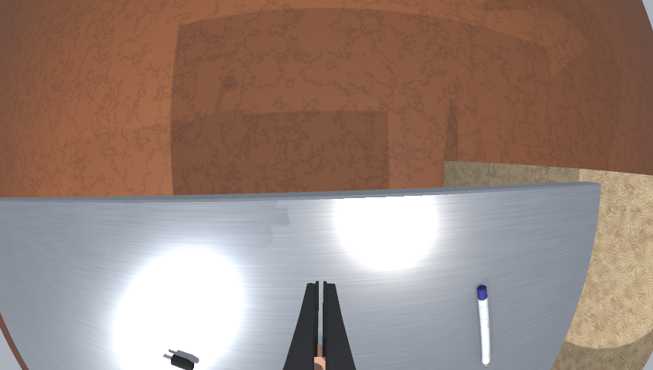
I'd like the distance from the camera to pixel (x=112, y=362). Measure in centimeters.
Approximately 19.5 cm.

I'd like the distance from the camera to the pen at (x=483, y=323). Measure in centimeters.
Approximately 19.3 cm.

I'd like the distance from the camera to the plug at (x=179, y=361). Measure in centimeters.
Approximately 18.5 cm.

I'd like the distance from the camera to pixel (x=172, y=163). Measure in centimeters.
Approximately 98.3 cm.

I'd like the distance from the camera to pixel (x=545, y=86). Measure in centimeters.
Approximately 100.5 cm.

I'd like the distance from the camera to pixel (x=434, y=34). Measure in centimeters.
Approximately 96.5 cm.

